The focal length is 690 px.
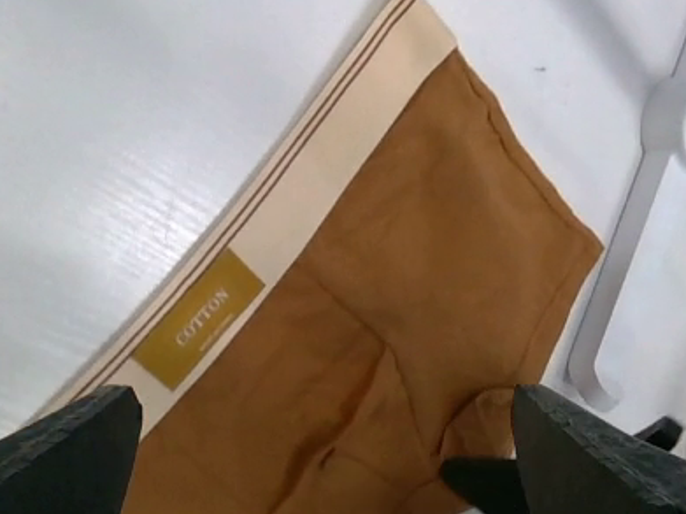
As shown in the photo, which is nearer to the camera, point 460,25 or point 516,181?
point 460,25

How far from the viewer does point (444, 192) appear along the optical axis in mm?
341

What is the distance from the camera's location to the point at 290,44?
29.0 cm

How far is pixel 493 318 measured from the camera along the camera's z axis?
1.212 ft

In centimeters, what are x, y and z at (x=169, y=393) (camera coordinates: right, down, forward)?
(-7.0, 5.6, 27.5)

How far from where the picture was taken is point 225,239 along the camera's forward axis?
0.926 ft

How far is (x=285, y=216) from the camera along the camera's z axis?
0.296 meters

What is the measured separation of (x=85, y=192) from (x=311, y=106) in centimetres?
10.1

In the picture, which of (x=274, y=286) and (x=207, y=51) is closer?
(x=207, y=51)

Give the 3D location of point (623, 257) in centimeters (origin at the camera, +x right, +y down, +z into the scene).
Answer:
(17.0, 0.0, 41.5)

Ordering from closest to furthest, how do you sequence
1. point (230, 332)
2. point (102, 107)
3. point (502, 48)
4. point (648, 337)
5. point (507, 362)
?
1. point (102, 107)
2. point (230, 332)
3. point (502, 48)
4. point (507, 362)
5. point (648, 337)

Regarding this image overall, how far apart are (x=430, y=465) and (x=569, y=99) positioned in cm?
21.5

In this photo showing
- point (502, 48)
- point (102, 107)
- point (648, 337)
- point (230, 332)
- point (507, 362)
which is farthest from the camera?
point (648, 337)

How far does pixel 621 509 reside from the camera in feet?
0.295

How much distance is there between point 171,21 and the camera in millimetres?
262

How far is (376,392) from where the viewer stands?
33.0 cm

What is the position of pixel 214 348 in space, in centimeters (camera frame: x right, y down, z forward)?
(-5.3, 3.8, 28.3)

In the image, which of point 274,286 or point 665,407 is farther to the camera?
point 665,407

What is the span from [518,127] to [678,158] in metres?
0.122

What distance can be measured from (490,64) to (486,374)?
161 mm

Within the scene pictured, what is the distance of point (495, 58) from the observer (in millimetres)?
353

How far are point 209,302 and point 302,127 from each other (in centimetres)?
8.4

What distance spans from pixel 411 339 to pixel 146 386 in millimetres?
132
